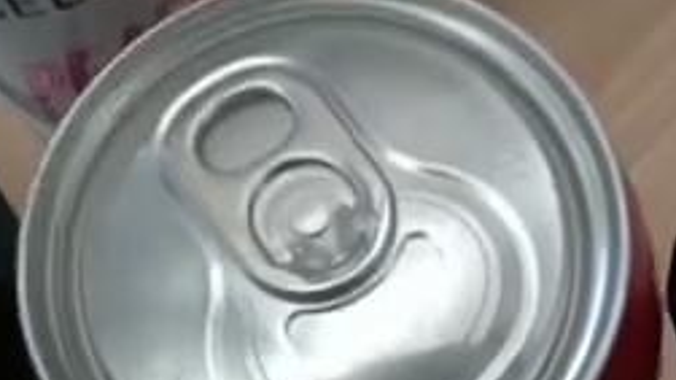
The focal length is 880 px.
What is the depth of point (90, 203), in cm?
8.2
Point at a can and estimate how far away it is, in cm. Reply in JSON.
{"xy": [340, 308], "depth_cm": 7.5}
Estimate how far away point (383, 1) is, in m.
0.087
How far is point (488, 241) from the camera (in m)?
0.075
